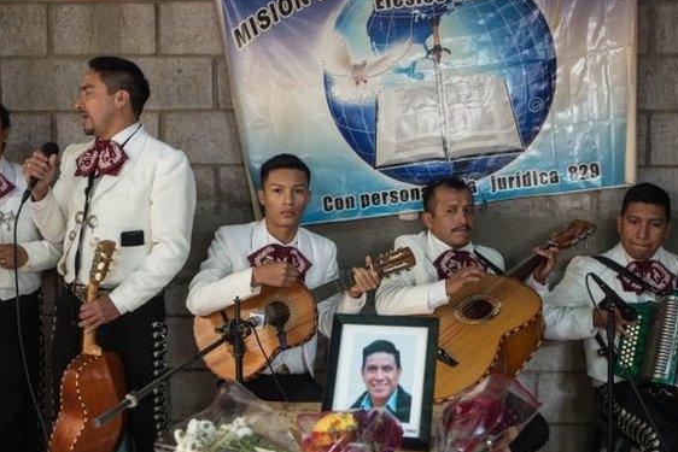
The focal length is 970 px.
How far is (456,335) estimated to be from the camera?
3624 millimetres

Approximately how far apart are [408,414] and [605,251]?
2147 mm

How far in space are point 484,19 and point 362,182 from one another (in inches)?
34.4

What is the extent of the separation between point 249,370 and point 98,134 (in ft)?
3.52

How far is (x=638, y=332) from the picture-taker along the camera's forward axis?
11.6 ft

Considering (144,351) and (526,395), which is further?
(144,351)

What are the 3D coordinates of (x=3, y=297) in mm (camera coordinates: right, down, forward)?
(-1343, 285, 3899)

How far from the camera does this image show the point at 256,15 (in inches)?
166

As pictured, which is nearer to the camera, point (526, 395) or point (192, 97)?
point (526, 395)

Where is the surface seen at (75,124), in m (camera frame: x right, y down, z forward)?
(-1.17, -0.45, 4.35)

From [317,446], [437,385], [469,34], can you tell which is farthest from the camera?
[469,34]

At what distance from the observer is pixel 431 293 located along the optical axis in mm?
3673

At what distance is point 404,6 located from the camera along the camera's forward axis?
423cm

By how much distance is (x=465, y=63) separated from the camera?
4.25m

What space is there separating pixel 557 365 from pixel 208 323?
1.62m

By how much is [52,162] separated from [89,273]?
0.42 m

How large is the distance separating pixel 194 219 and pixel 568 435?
194 cm

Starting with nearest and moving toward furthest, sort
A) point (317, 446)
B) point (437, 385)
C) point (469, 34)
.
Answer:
point (317, 446) → point (437, 385) → point (469, 34)

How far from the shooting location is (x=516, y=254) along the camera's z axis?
433cm

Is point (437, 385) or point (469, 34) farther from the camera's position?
point (469, 34)

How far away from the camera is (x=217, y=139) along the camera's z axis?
4320 millimetres

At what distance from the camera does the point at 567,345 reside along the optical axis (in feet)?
14.2

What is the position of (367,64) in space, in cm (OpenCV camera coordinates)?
(12, -70, 424)
